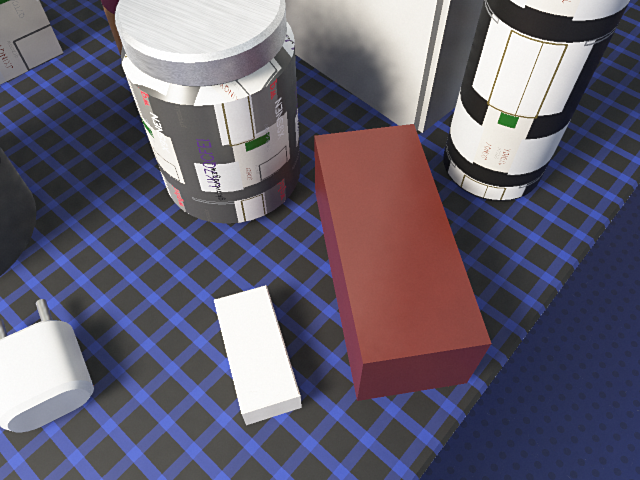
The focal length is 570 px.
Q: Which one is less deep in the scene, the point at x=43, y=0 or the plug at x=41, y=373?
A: The plug at x=41, y=373
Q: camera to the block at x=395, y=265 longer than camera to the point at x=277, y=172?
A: No
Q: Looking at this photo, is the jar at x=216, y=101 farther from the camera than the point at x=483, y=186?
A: No
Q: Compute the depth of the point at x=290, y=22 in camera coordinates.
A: Approx. 35 cm
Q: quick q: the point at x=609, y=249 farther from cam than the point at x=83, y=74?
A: Yes
